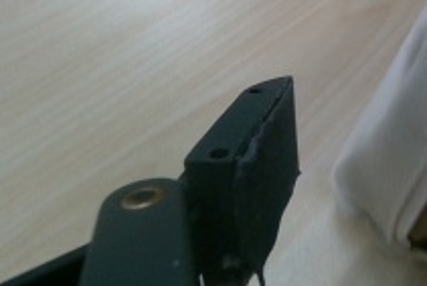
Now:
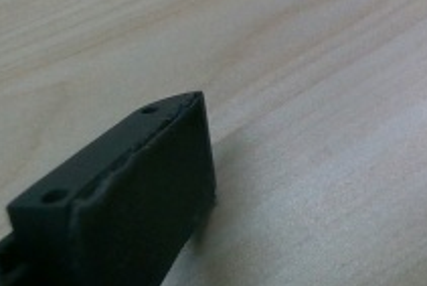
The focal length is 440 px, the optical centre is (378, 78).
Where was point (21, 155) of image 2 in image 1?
out of view
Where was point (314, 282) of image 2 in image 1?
out of view
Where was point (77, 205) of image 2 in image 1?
on the gripper
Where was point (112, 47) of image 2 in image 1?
out of view
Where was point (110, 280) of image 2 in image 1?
on the gripper
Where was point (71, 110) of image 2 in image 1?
out of view
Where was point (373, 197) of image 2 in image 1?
out of view
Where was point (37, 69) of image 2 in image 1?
out of view
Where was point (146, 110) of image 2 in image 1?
on the gripper
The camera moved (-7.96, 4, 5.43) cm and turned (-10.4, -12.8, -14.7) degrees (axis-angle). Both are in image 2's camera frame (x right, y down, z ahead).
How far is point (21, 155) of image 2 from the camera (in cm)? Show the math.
Match in image 1: out of view, so can't triangulate
Depth by eye ≈ 10.1 cm
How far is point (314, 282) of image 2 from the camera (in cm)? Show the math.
Match in image 1: out of view, so can't triangulate
Depth by eye ≈ 8.8 cm
